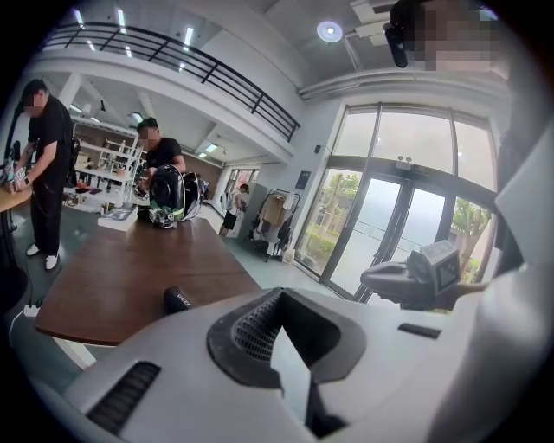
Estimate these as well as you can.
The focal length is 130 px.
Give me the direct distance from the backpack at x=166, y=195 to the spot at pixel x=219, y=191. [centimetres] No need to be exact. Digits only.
552
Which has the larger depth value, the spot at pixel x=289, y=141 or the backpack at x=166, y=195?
spot at pixel x=289, y=141
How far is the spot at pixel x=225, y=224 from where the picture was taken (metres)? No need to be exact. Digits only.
3.44
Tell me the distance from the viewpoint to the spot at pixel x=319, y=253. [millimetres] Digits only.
2849
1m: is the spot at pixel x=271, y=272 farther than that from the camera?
Yes.
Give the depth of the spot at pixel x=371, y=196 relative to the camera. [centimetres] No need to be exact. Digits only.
220
